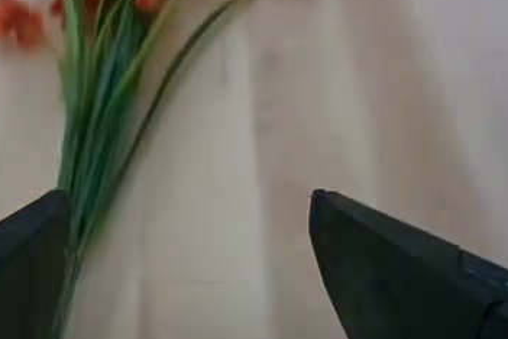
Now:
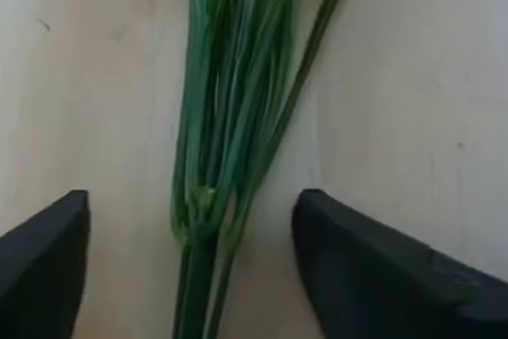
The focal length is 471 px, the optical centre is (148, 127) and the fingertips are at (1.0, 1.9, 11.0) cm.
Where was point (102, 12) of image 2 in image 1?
[22, 118]
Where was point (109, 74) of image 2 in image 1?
[24, 156]
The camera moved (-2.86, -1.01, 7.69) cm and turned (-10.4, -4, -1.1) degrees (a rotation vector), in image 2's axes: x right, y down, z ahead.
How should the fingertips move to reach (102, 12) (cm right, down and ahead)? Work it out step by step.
Same point in image 1: (22, 118)
Lens distortion: small
Without the rotation = (22, 118) rotated by (10.4, 4, 1.1) degrees = (56, 30)
Parallax in x = 56 - 102 = -46 px
Pixels from centre = 56 - 148 = -92 px
Depth = (focal length * move right - pixels from centre * move ahead) / parallax = (471 * (-2.86) - (-92) * 7.69) / (-46) = (-1347.06 - (-707.48)) / (-46) = -639.58 / (-46) = 13.9 cm
Right of the camera = (x - centre x) * depth / focal length = (102 - 148) * 13.9 / 471 = -1.4 cm
Down from the camera = (y - centre y) * depth / focal length = (12 - 127) * 13.9 / 471 = -3.4 cm
Offset = (right, down, depth) - fingertips = (-1.4, -3.4, 13.9) - (1.0, 1.9, 11.0) = (-2.4, -5.3, 2.9) cm
Between the fingers? no
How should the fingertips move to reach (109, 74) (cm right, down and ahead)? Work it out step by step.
Same point in image 1: (24, 156)
Lens distortion: small
Without the rotation = (24, 156) rotated by (10.4, 4, 1.1) degrees = (58, 68)
Parallax in x = 58 - 109 = -51 px
Pixels from centre = 58 - 148 = -90 px
Depth = (focal length * move right - pixels from centre * move ahead) / parallax = (471 * (-2.86) - (-90) * 7.69) / (-51) = (-1347.06 - (-692.1)) / (-51) = -654.96 / (-51) = 12.8 cm
Right of the camera = (x - centre x) * depth / focal length = (109 - 148) * 12.8 / 471 = -1.1 cm
Down from the camera = (y - centre y) * depth / focal length = (74 - 127) * 12.8 / 471 = -1.4 cm
Offset = (right, down, depth) - fingertips = (-1.1, -1.4, 12.8) - (1.0, 1.9, 11.0) = (-2.1, -3.3, 1.8) cm
Between the fingers? no
